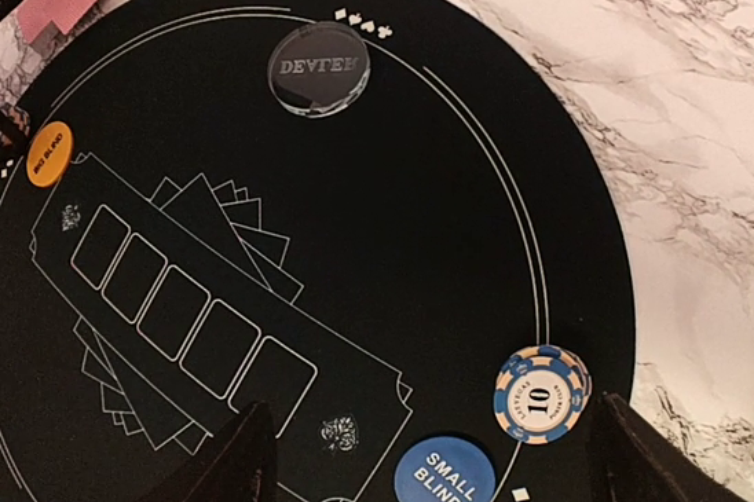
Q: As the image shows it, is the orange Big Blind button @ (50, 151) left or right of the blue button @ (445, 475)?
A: left
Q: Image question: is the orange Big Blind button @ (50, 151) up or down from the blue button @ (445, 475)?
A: up
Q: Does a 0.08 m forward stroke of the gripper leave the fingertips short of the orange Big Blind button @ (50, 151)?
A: yes
